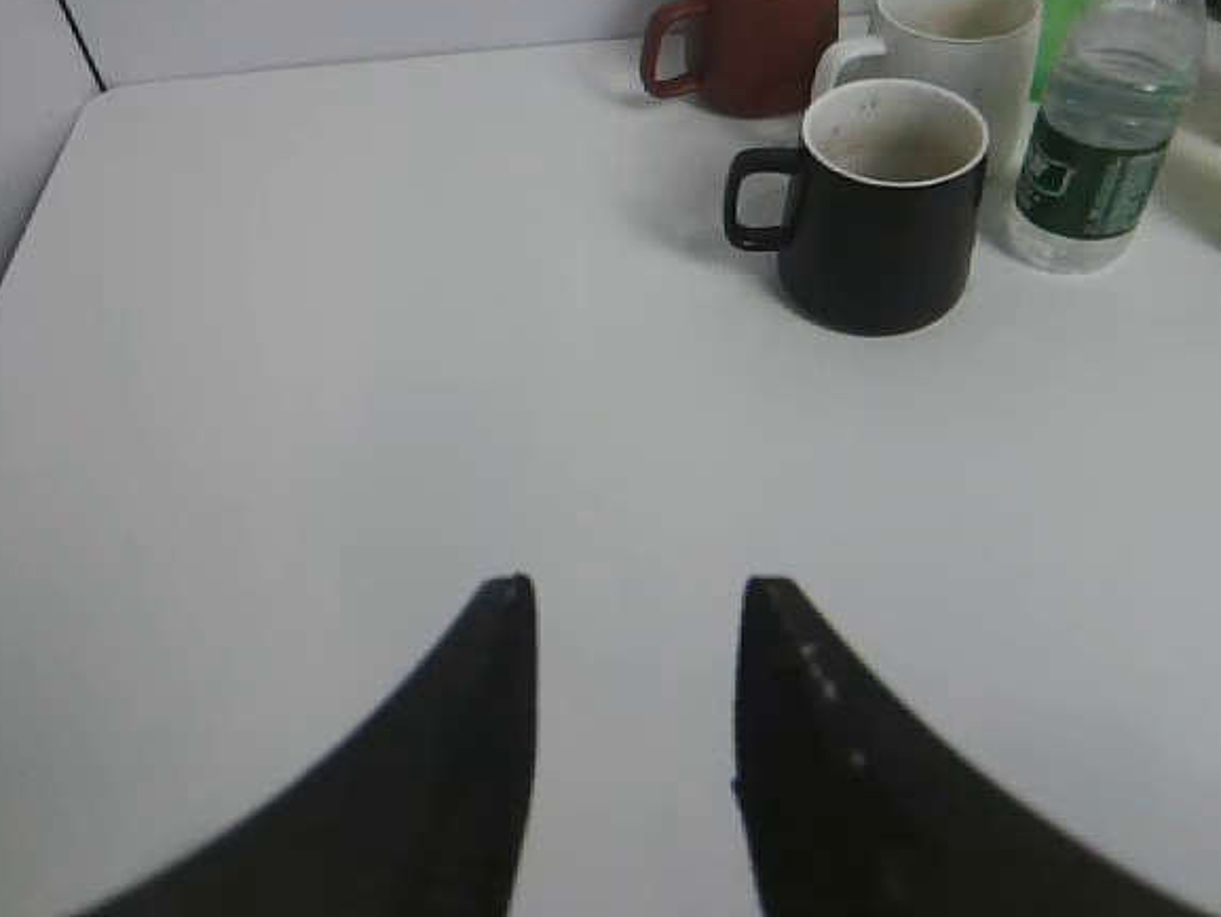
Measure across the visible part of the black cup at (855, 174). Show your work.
Physical span ≈ 11.8 cm
Opposite edges: (831, 329), (871, 79)
Span in pixels = √((871 - 831)² + (329 - 79)²) = 253 px
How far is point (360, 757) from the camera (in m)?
0.080
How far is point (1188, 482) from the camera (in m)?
0.421
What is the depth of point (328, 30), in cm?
66.0
